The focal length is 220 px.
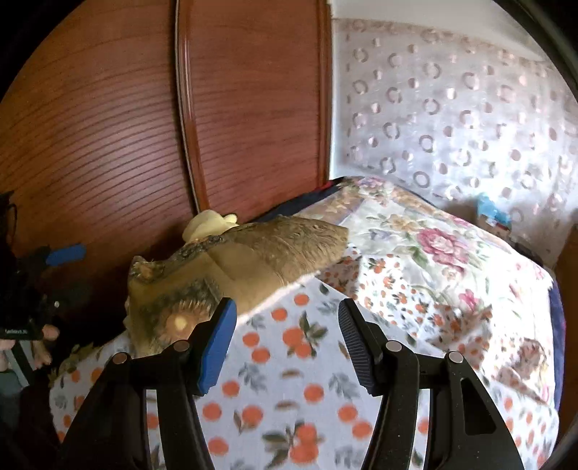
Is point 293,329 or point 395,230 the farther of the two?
point 395,230

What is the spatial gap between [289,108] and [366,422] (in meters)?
1.00

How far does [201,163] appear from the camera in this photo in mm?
662

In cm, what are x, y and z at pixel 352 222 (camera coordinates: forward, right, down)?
(87.6, 25.7, -10.0)

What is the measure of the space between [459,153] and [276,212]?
139.8cm

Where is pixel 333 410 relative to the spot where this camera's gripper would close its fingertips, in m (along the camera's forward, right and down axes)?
(0.050, 0.043, 0.126)

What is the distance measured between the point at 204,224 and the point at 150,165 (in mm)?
255

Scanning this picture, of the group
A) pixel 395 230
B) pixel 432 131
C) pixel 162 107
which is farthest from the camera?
pixel 432 131

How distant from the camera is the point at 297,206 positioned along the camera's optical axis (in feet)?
3.18

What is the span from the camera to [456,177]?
126.4cm

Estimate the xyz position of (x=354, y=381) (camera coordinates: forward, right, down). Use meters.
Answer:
(0.202, 0.070, 0.141)

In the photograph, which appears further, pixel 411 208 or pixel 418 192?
pixel 418 192

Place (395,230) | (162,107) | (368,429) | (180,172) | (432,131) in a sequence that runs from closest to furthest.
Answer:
(368,429), (162,107), (180,172), (395,230), (432,131)

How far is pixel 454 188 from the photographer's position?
130.6cm

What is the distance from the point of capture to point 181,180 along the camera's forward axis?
651 millimetres

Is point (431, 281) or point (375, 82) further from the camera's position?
point (375, 82)

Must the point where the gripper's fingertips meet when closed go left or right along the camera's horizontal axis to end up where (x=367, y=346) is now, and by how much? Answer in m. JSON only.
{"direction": "right", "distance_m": 0.029}

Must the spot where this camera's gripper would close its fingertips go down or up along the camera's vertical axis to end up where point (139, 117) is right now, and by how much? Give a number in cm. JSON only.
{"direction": "up", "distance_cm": 40.0}

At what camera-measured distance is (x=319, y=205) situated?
0.95 meters

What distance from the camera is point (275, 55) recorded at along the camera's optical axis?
62.4 centimetres

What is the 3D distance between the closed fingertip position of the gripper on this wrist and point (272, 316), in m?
0.15

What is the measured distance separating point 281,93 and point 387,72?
3.722 ft

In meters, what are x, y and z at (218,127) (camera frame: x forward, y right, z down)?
(0.644, -0.231, -0.398)

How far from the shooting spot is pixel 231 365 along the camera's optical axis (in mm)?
221

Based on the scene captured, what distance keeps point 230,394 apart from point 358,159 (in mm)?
1964

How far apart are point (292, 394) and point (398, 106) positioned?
6.031 feet

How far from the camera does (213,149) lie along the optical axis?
0.67 m
